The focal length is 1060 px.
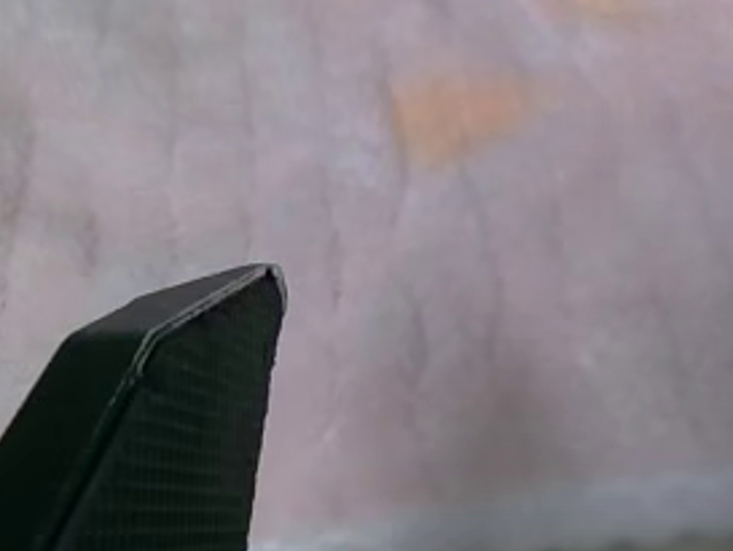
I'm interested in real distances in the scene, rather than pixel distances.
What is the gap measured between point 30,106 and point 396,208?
0.215 feet

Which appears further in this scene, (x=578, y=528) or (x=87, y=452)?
(x=578, y=528)

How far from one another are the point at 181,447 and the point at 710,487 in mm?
84

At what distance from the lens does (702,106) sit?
0.575 ft

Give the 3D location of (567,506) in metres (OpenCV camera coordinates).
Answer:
(0.027, 0.031, 0.140)

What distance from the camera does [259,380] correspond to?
0.324ft

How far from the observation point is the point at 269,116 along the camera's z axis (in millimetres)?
182

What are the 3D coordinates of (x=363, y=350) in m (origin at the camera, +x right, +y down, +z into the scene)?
(0.000, 0.011, 0.156)

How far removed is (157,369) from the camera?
0.250 feet

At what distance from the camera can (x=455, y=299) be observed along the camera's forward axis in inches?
6.26

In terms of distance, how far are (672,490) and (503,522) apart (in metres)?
0.02

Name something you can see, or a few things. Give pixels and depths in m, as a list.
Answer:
- towel (514, 157): 0.173 m

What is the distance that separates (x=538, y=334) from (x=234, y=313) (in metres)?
0.07

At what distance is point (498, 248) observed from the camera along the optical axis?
163 mm

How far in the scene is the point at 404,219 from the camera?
168 mm

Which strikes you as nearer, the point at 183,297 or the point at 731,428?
the point at 183,297

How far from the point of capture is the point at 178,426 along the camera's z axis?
0.260 feet
